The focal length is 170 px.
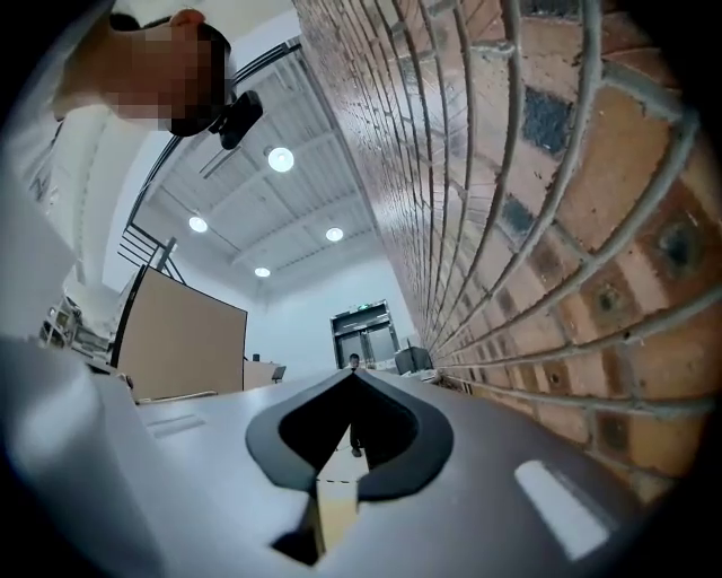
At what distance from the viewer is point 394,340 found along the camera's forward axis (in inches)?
181.52

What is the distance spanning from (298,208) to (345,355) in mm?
4775

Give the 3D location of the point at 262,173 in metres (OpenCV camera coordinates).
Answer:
(-2.480, -2.846, 3.493)

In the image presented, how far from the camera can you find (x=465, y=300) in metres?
0.385

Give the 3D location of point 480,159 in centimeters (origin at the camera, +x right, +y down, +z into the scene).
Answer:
(14.8, -15.6, 15.5)

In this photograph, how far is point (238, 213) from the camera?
4.340 meters

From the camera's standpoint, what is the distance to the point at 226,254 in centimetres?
539.5

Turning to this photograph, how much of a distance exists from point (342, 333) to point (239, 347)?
4163 millimetres

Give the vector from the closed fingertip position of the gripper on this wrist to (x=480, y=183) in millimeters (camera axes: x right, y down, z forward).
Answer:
(167, -189, 72)

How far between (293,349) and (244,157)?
228.31 inches

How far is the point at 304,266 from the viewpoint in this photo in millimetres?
6731

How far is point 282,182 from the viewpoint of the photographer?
13.244 feet

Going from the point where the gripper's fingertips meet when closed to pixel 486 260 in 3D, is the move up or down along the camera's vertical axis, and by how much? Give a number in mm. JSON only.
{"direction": "up", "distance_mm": 94}

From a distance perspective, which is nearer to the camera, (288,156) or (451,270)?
(451,270)

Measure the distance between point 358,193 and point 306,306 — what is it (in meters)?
4.125

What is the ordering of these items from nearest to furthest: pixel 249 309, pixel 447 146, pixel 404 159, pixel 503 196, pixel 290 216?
pixel 503 196, pixel 447 146, pixel 404 159, pixel 290 216, pixel 249 309

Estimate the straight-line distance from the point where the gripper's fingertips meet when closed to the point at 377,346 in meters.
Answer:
4.949

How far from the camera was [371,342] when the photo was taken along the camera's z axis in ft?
15.826

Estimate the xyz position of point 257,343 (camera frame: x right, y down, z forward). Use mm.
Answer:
(-3791, 2154, 5558)

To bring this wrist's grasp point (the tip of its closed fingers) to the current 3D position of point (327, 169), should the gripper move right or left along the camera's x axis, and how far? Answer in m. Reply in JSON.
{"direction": "left", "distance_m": 0.886}

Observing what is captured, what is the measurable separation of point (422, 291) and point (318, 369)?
4.830m

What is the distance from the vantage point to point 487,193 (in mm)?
173

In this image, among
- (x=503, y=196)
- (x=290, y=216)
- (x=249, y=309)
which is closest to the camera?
(x=503, y=196)

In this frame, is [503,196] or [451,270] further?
[451,270]

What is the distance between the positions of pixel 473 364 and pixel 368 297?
4929 mm

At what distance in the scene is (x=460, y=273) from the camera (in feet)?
1.188

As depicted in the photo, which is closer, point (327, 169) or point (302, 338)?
point (327, 169)
